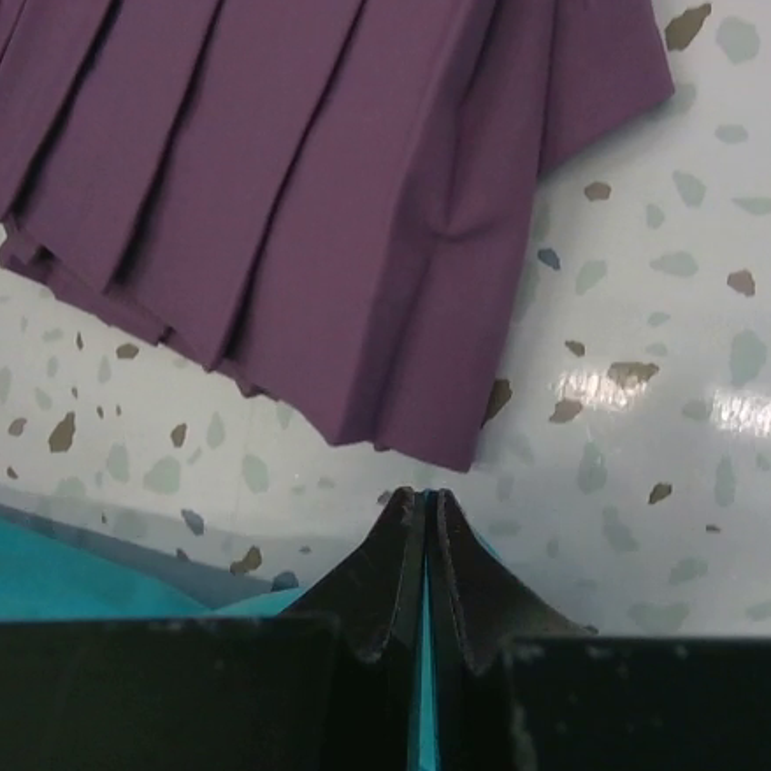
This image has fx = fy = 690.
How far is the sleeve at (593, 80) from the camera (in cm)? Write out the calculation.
True size: about 4.6 cm
Opposite edges: (551, 77), (673, 88)
Size in the image = sqrt((673 - 551)^2 + (88 - 77)^2) = 122 px
Depth = focal length * true size / size in the image = 690 * 4.6 / 122 = 26.0 cm
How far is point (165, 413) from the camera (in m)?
0.34
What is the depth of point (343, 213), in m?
0.24
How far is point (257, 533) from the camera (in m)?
0.32
